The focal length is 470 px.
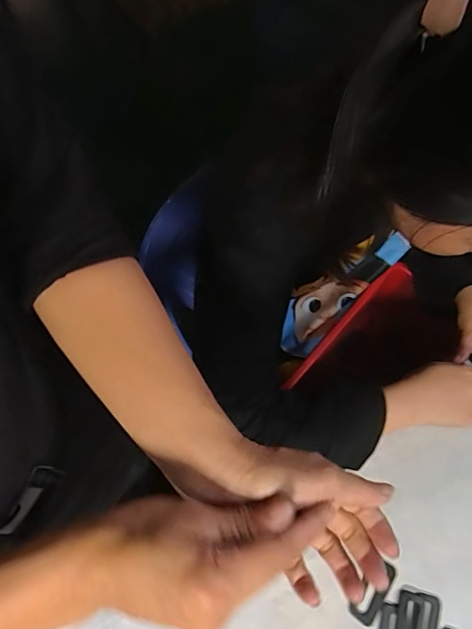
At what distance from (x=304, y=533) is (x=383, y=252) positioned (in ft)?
1.63

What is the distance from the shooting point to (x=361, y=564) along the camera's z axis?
0.29 metres

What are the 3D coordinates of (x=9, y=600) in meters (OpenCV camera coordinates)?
(-0.105, 0.134, 0.215)

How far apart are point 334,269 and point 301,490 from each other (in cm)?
37.3

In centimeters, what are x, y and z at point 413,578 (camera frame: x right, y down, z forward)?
(17.4, 26.0, 44.1)

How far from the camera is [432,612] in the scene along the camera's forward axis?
42.9 centimetres

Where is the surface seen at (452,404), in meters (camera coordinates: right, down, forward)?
(0.231, 0.097, 0.489)

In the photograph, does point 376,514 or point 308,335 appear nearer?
point 376,514

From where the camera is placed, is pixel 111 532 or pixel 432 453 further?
pixel 432 453

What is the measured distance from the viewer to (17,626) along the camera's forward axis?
0.723 ft

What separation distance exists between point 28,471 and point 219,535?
0.15m

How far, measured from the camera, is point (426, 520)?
1.535 ft

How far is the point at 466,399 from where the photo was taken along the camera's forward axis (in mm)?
488

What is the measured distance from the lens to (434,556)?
1.481ft

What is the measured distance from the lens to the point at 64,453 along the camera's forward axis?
32.5cm

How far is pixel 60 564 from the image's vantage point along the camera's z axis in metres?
0.22

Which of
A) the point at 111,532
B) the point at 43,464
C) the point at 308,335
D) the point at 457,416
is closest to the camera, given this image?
the point at 111,532

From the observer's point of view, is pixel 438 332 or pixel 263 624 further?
pixel 438 332

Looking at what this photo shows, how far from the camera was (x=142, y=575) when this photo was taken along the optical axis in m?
0.21

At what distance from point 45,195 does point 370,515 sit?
277 millimetres

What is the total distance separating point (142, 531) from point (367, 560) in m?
0.16

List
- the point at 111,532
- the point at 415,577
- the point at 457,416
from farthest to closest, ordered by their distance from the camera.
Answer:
the point at 457,416
the point at 415,577
the point at 111,532

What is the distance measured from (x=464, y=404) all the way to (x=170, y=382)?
1.186 ft
